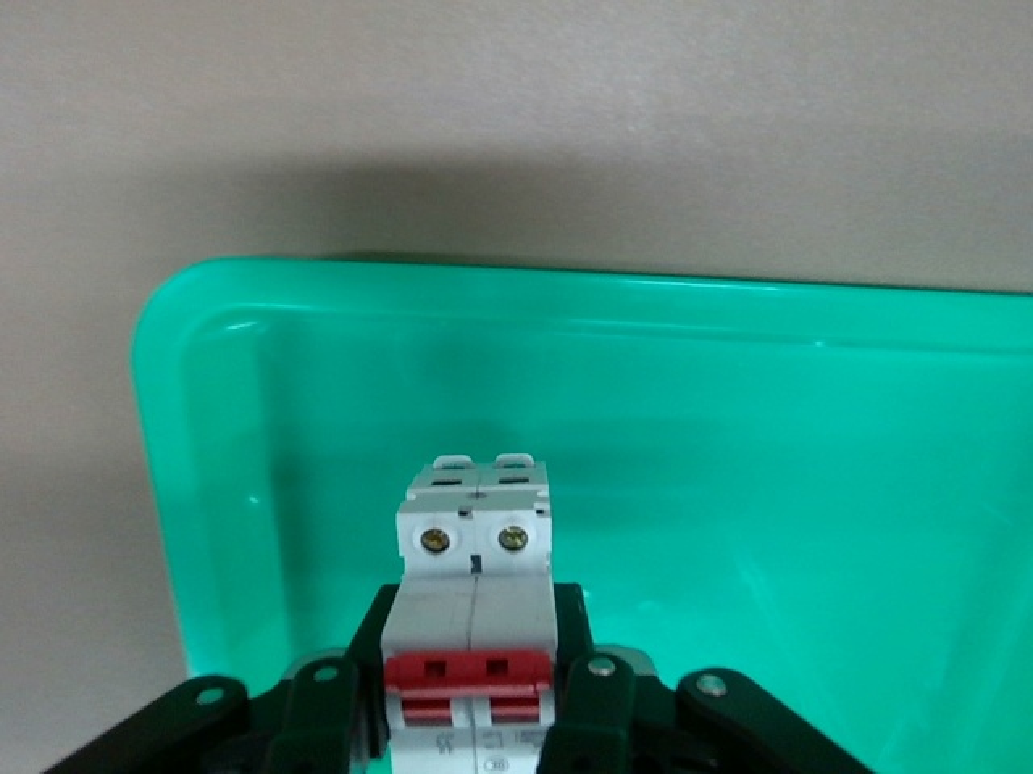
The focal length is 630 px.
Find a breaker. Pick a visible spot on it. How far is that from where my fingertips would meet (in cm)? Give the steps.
Where the fingertips would meet: pixel (479, 616), depth ≈ 16.4 cm
Breaker: pixel (468, 640), depth ≈ 12.9 cm
Ahead = object depth − fingertip depth = 12.9 − 16.4 = -3.5 cm
Right of the fingertips ≈ 0.0 cm
Down from the fingertips ≈ -0.8 cm
Straight-line distance = √(ahead² + right² + down²) = √((-3.5)² + 0.0² + (-0.8)²) = 3.6 cm
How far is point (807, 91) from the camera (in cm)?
17.3
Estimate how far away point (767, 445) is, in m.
0.21
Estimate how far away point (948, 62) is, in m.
0.17
